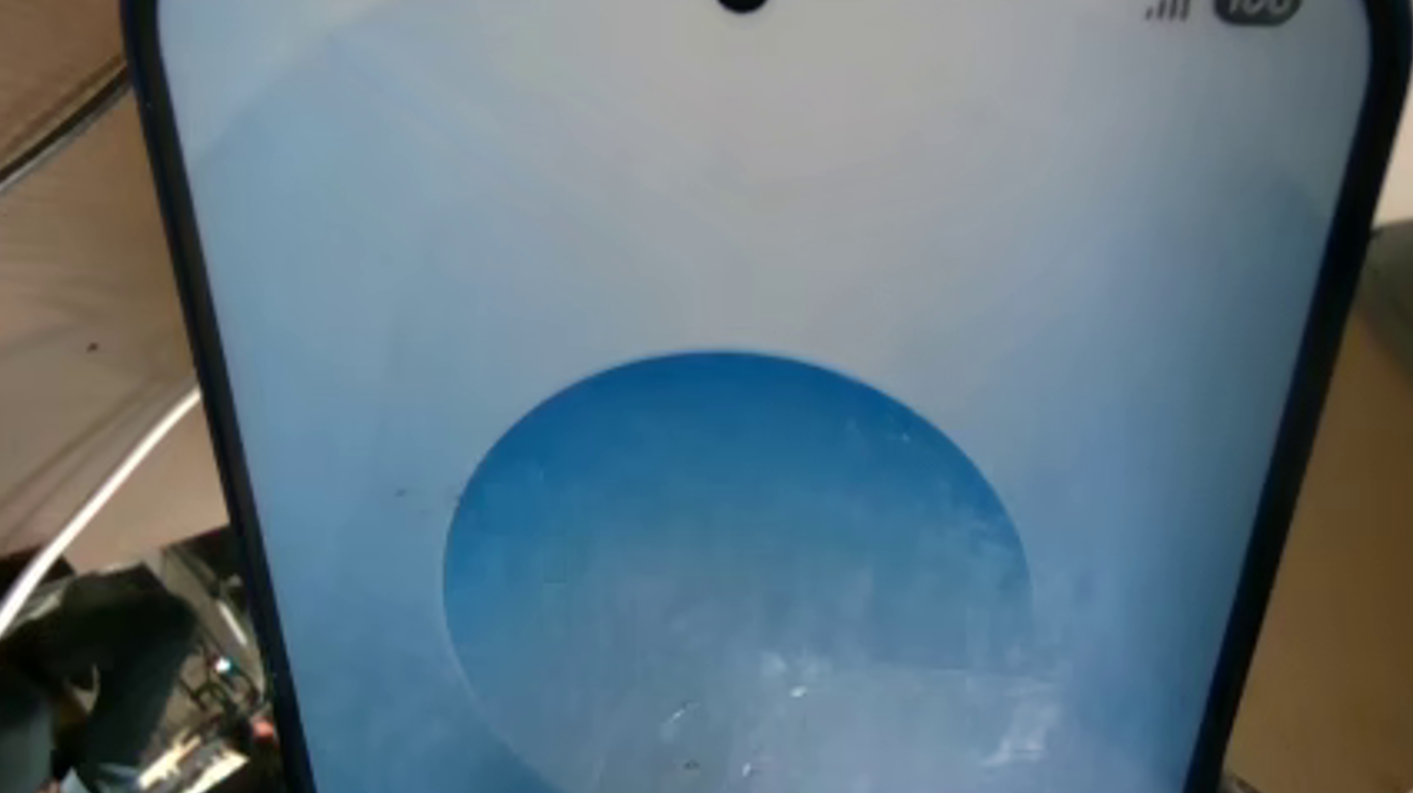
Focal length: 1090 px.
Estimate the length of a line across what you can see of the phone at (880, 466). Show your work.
Actual span ~ 7.8 cm
Opposite edges: (220, 452), (1296, 476)
Apparent span = sqrt((1296 - 220)**2 + (476 - 452)**2) = 1076 px
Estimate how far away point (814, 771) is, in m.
0.089
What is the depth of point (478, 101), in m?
0.069
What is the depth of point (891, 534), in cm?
8.1
